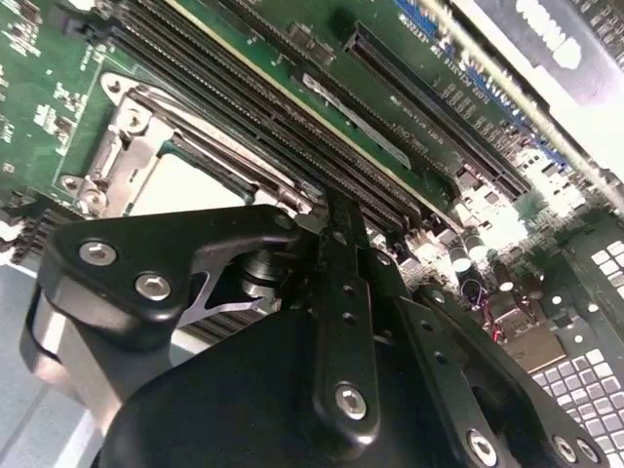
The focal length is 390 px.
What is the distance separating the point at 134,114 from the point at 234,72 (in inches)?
1.68

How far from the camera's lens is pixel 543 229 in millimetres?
172

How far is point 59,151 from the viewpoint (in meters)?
0.166

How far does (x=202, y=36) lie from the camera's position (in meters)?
0.129

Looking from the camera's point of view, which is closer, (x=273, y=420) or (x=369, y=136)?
(x=273, y=420)

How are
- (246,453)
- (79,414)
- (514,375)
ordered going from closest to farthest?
(246,453) < (514,375) < (79,414)

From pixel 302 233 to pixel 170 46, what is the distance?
0.080 metres

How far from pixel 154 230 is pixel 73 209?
128 mm

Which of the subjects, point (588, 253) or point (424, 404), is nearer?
point (424, 404)

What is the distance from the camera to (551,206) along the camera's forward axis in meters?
0.164

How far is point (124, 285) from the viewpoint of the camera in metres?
0.068

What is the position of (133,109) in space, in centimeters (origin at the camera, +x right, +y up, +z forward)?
(-6.7, 4.6, 14.5)

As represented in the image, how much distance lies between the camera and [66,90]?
14.9cm

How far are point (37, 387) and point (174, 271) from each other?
0.503ft

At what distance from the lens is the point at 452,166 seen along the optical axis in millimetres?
156

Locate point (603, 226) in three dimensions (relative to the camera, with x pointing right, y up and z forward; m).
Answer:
(0.125, 0.002, 0.163)

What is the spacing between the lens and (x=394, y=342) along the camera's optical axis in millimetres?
91

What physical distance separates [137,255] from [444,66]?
11.7 centimetres

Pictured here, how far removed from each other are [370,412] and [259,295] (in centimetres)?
5.4

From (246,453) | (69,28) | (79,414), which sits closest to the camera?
(246,453)

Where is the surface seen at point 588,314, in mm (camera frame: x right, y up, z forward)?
(122, -36, 168)

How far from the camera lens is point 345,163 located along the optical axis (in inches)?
6.11

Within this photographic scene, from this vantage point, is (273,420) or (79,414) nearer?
(273,420)
